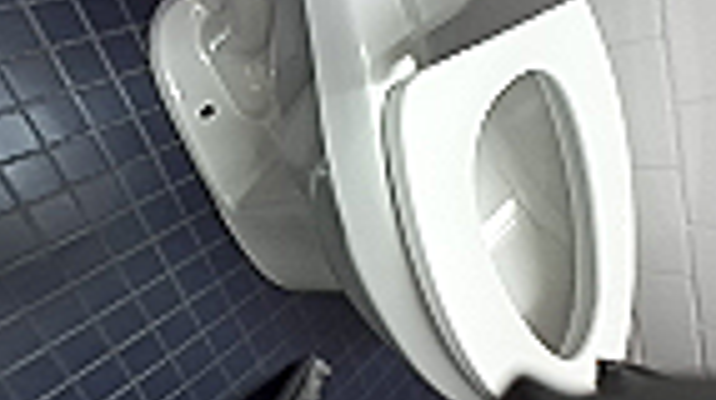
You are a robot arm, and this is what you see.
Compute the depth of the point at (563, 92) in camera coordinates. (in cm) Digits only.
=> 41.2
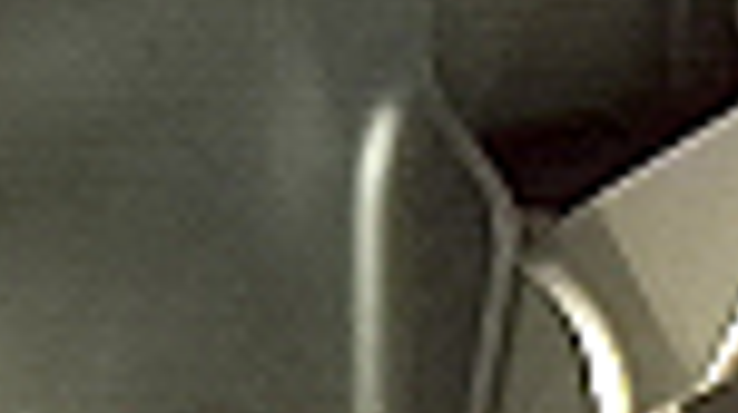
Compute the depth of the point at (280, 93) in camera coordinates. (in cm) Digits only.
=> 31.2
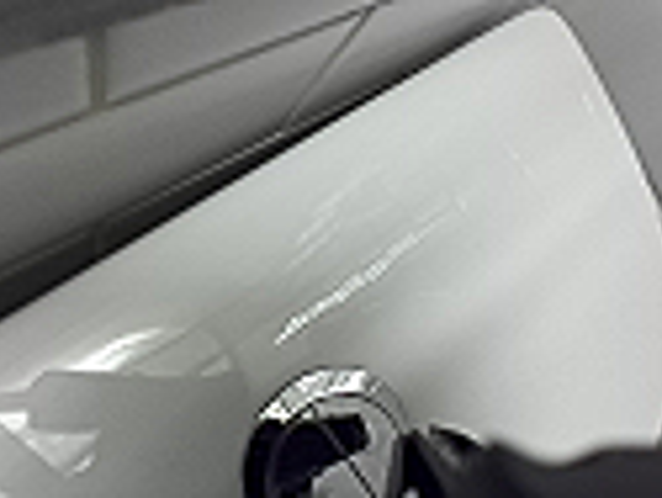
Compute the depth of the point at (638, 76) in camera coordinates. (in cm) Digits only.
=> 27.7
